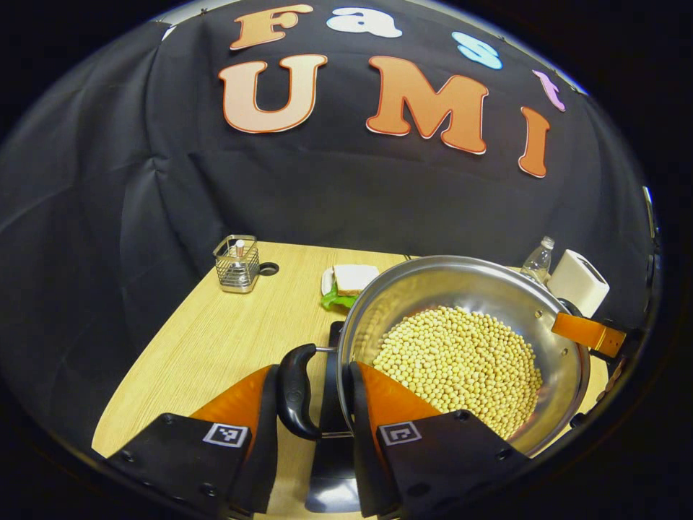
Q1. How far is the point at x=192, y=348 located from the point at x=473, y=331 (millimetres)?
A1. 415 millimetres

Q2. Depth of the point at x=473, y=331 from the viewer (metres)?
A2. 0.244 metres

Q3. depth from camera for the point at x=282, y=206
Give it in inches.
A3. 25.5 inches

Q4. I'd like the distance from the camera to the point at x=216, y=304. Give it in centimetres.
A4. 39.7 centimetres

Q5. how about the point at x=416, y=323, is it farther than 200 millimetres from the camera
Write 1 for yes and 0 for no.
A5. 1

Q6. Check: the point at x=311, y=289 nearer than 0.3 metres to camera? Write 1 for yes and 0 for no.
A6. 0

